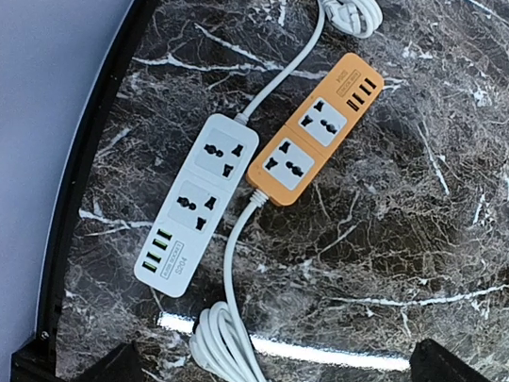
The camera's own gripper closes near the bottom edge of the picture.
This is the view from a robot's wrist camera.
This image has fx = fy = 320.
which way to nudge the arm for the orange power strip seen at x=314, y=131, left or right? right
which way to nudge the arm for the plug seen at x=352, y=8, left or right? right
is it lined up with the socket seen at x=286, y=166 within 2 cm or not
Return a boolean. true
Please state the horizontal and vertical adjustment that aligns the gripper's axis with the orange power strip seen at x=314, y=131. 3.2 cm right, then 2.4 cm up
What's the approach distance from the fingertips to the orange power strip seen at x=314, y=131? ~21.4 cm
